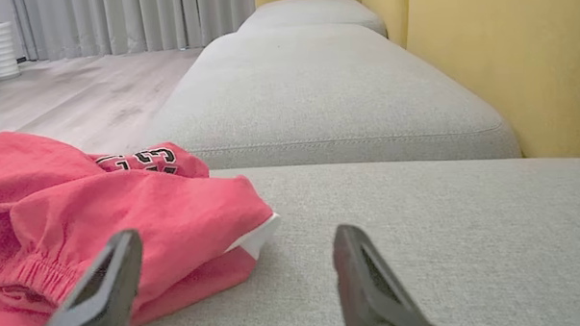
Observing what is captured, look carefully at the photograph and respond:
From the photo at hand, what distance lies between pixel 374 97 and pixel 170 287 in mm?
560

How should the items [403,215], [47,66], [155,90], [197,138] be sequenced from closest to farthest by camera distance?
1. [403,215]
2. [197,138]
3. [155,90]
4. [47,66]

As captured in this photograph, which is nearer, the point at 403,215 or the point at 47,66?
the point at 403,215

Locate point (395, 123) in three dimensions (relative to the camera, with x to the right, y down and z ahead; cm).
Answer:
(14.5, -5.4, 69.4)

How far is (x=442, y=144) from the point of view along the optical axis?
0.681 metres

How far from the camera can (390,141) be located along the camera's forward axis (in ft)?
2.219

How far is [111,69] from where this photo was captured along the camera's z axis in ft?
10.557

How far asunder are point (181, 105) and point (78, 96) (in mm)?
1964

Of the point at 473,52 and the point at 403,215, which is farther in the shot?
the point at 473,52

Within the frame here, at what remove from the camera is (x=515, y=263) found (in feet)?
0.987

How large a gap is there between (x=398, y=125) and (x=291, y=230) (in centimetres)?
39.4

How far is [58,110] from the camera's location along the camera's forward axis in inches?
90.06

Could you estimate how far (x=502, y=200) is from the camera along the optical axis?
0.385 m

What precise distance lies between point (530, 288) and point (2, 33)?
3611mm

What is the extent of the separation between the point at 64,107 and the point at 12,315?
2.333 m

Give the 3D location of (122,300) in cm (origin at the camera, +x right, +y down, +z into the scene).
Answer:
(-3.2, 2.7, 8.7)

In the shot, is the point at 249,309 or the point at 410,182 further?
the point at 410,182

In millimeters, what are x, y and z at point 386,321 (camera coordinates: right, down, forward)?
(16, 27, 81)

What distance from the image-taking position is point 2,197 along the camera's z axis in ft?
0.844

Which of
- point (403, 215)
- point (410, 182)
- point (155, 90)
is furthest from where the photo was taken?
point (155, 90)

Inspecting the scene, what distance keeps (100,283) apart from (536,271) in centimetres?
27.8

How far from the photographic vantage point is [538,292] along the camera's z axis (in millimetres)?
274

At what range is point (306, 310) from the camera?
0.851 ft
